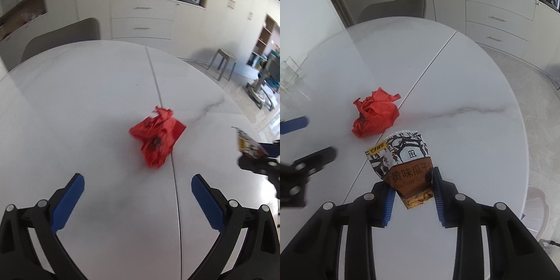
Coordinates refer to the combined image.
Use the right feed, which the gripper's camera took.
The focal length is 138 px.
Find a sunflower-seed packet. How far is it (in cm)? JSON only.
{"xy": [402, 162], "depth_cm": 10.4}
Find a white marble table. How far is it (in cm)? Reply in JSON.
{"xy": [470, 146], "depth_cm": 17.4}
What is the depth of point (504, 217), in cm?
5.3
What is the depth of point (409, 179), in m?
0.101
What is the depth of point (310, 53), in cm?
52.0
